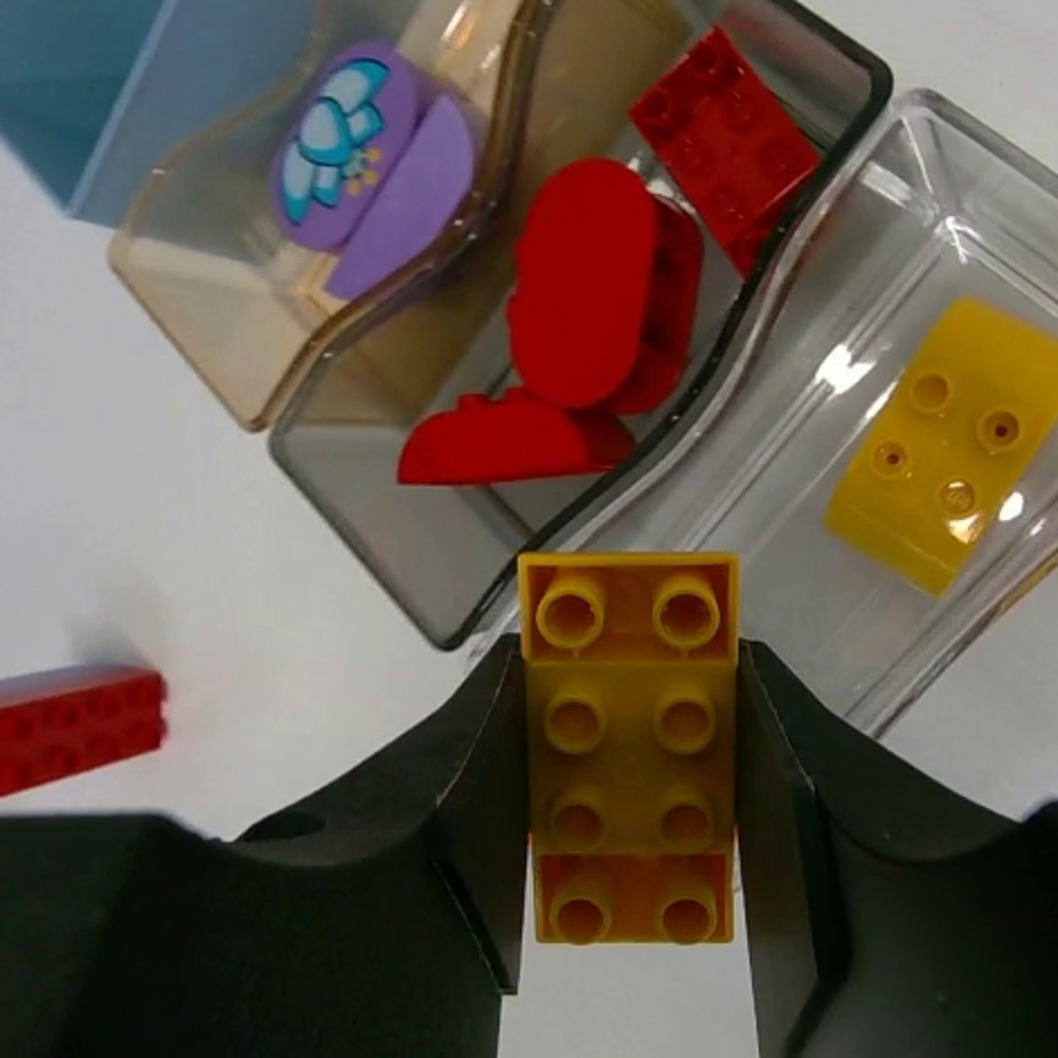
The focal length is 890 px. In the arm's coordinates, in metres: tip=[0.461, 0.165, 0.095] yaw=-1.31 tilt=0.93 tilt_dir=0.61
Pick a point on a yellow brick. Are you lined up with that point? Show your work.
Yellow brick: at (987, 388)
Going straight down, the gripper lands at: (634, 657)
Gap right in the image ~ 0.053 m
Gap up in the image ~ 0.050 m
Image right, in the arm's axes = (cos(yaw), sin(yaw)) = (cos(-1.31), sin(-1.31)) = (0.258, -0.966)
Image up, in the arm's axes = (-sin(yaw), cos(yaw)) = (0.966, 0.258)
Move = gap right * image right + gap up * image up = 0.053 * (0.258, -0.966) + 0.050 * (0.966, 0.258) = (0.062, -0.038) m
Target = tip + move = (0.461, 0.165) + (0.062, -0.038) = (0.523, 0.127) m
Distance to move = sqrt(0.062**2 + (-0.038)**2) = 0.073 m
Lined up (within 0.02 m)? 0.073 >= 0.02, so no
